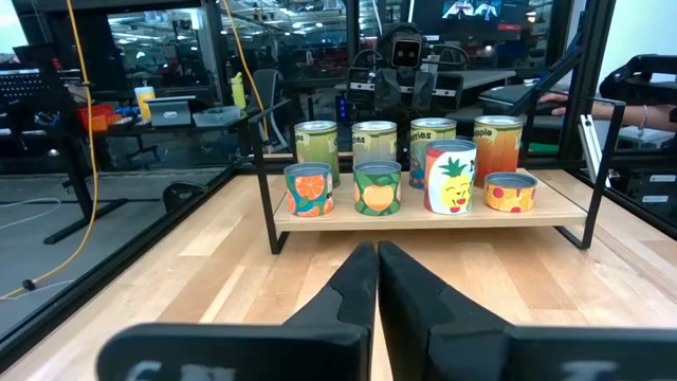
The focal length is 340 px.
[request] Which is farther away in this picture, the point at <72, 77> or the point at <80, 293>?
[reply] the point at <72, 77>
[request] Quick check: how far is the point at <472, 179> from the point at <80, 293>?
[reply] roughly 49.2 cm
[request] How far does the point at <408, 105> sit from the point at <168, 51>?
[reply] roughly 373.9 cm
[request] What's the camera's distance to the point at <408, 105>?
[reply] roughly 52.9 cm
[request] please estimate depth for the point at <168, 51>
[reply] roughly 347.9 cm
